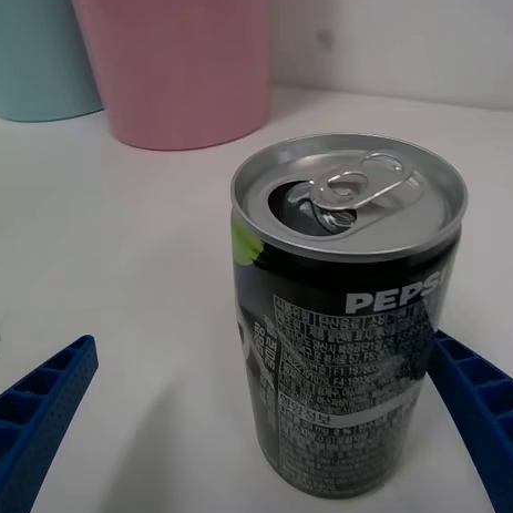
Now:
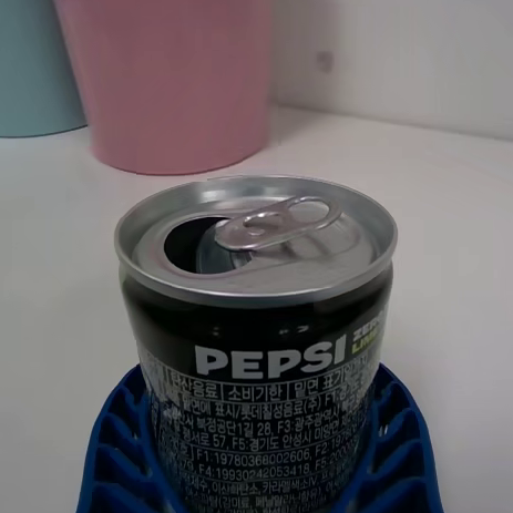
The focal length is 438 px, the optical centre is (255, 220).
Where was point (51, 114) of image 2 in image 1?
[71, 100]
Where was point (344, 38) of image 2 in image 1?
[341, 17]
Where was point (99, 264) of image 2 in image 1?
[118, 228]
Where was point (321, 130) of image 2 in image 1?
[322, 106]
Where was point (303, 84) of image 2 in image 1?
[304, 63]
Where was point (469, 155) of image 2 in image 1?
[461, 125]
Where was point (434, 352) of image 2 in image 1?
hidden
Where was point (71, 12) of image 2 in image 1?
[86, 4]
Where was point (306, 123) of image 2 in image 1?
[308, 100]
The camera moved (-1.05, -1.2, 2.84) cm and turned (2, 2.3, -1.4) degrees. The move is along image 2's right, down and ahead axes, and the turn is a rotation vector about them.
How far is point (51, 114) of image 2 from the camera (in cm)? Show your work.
Match in image 1: (71, 100)
Lens distortion: small
Without the rotation = (71, 100) rotated by (-2, -2.3, 1.4) degrees = (55, 110)
Shift in x = 55 - 51 = 4 px, too small to triangulate
Estimated depth ≈ 37.8 cm
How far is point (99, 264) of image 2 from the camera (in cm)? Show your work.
Match in image 1: (118, 228)
Lens distortion: small
Without the rotation = (118, 228) rotated by (-2, -2.3, 1.4) degrees = (98, 240)
Shift in y = 240 - 264 = -24 px
Pixels from centre = 240 - 220 = 20 px
Depth = (focal length · move down - pixels from centre · move ahead) / shift = (438 · (-1.2) - 20 · 2.84) / (-24) = (-525.6 - 56.8) / (-24) = -582.4 / (-24) = 24.3 cm
